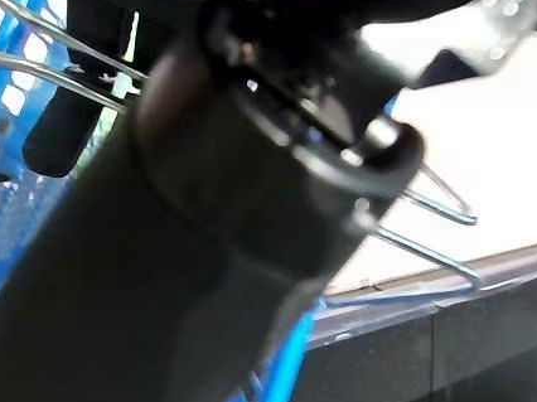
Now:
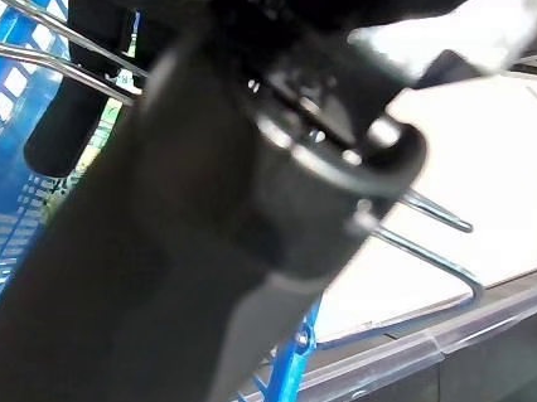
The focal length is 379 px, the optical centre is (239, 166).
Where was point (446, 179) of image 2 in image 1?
[453, 138]
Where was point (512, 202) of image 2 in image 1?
[527, 168]
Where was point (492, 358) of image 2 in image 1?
[493, 318]
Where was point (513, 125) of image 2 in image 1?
[531, 87]
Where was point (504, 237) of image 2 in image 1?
[517, 204]
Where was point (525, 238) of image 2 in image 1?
out of view
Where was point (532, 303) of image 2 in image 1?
out of view
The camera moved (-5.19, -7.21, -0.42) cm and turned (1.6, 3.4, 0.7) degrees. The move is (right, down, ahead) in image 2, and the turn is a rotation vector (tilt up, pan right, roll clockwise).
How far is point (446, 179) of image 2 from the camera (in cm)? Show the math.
Match in image 1: (453, 138)
Lens distortion: small
With the camera's turn undone = (453, 138) rotated by (-1.6, -3.4, -0.7) degrees = (424, 147)
Parallax in y = 147 - 179 = -32 px
Pixels from centre = 147 - 166 = -19 px
Depth = (focal length * move down - pixels from centre * move ahead) / parallax = (379 * (-7.21) - (-19) * (-0.42)) / (-32) = (-2732.59 - 7.98) / (-32) = -2740.57 / (-32) = 85.6 cm
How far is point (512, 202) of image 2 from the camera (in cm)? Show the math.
Match in image 1: (527, 168)
Lens distortion: small
With the camera's turn undone = (527, 168) rotated by (-1.6, -3.4, -0.7) degrees = (493, 175)
Parallax in y = 175 - 202 = -27 px
Pixels from centre = 175 - 166 = 9 px
Depth = (focal length * move down - pixels from centre * move ahead) / parallax = (379 * (-7.21) - 9 * (-0.42)) / (-27) = (-2732.59 - (-3.78)) / (-27) = -2728.81 / (-27) = 101.1 cm
